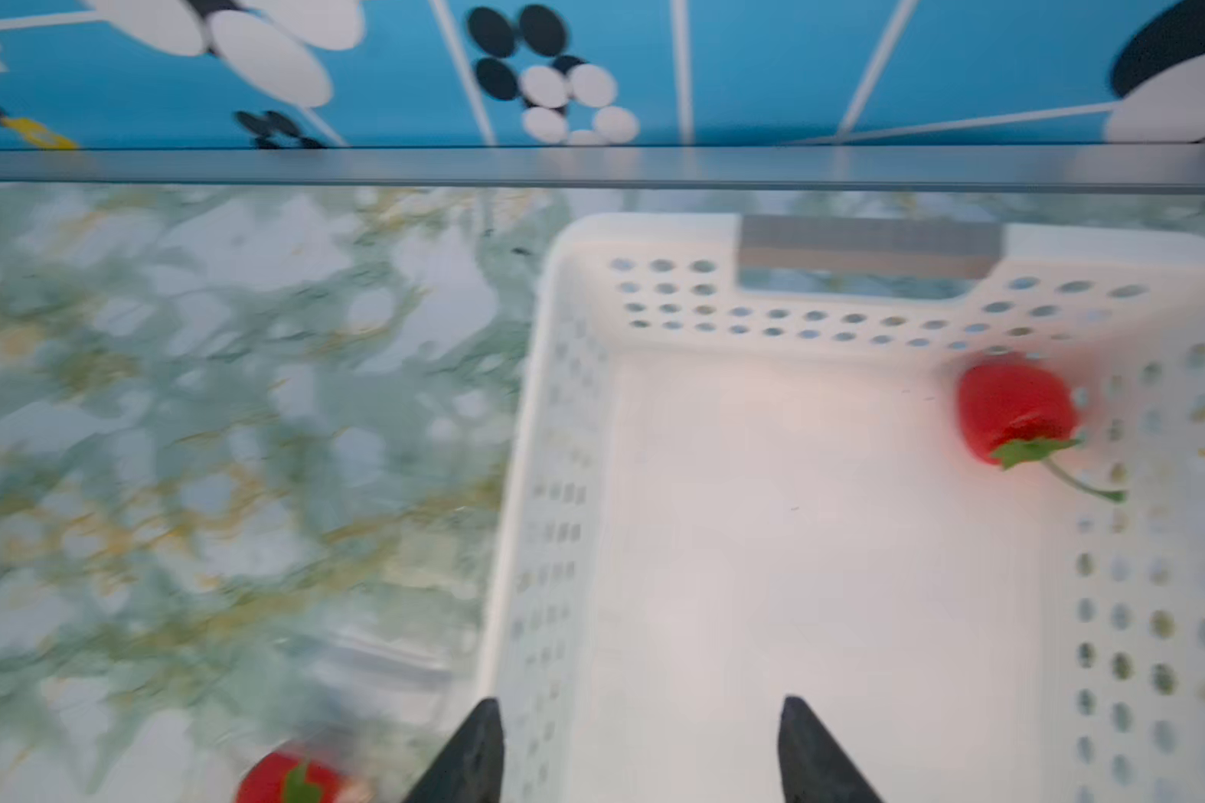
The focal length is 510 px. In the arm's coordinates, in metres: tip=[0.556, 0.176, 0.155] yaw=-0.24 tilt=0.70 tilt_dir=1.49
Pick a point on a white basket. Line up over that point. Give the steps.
White basket: at (763, 535)
Where the gripper would land: (667, 633)
Gap right in the picture ≈ 0.043 m
Gap up in the picture ≈ 0.039 m
Picture right, in the arm's axes = (cos(yaw), sin(yaw)) = (cos(-0.24), sin(-0.24)) = (0.971, -0.238)
Picture up, in the arm's axes = (-sin(yaw), cos(yaw)) = (0.238, 0.971)
Move = gap right * picture right + gap up * picture up = 0.043 * (0.971, -0.238) + 0.039 * (0.238, 0.971) = (0.051, 0.028) m
Goal = tip + move = (0.556, 0.176) + (0.051, 0.028) = (0.607, 0.204) m
Distance to move = sqrt(0.051^2 + 0.028^2) = 0.058 m
Already lined up (within 0.02 m)? 0.058 >= 0.02, so no
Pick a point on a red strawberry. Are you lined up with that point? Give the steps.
Red strawberry: at (289, 787)
Where the gripper would land: (667, 633)
Gap right in the picture ≈ -0.168 m
Gap up in the picture ≈ -0.064 m
Picture right, in the arm's axes = (cos(yaw), sin(yaw)) = (cos(-0.24), sin(-0.24)) = (0.971, -0.238)
Picture up, in the arm's axes = (-sin(yaw), cos(yaw)) = (0.238, 0.971)
Move = gap right * picture right + gap up * picture up = -0.168 * (0.971, -0.238) + (-0.064) * (0.238, 0.971) = (-0.178, -0.022) m
Goal = tip + move = (0.556, 0.176) + (-0.178, -0.022) = (0.378, 0.154) m
Distance to move = sqrt((-0.178)^2 + (-0.022)^2) = 0.179 m
Lined up (within 0.02 m)? 0.179 >= 0.02, so no
